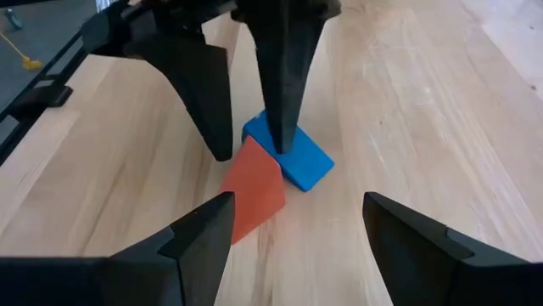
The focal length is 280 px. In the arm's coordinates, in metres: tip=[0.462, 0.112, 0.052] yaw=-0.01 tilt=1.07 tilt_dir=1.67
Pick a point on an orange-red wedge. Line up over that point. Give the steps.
Orange-red wedge: pixel (254, 187)
Where the gripper would land: (311, 251)
Gap right in the picture ~ -0.026 m
Gap up in the picture ~ 0.025 m
Picture right, in the arm's axes = (cos(yaw), sin(yaw)) = (cos(-0.01), sin(-0.01)) = (1.000, -0.010)
Picture up, in the arm's axes = (-sin(yaw), cos(yaw)) = (0.010, 1.000)
Move = gap right * picture right + gap up * picture up = -0.026 * (1.000, -0.010) + 0.025 * (0.010, 1.000) = (-0.026, 0.025) m
New position = tip + move = (0.462, 0.112) + (-0.026, 0.025) = (0.436, 0.137) m
Distance to move = sqrt((-0.026)**2 + 0.025**2) = 0.036 m
Lined up already (within 0.02 m)? 0.036 >= 0.02, so no
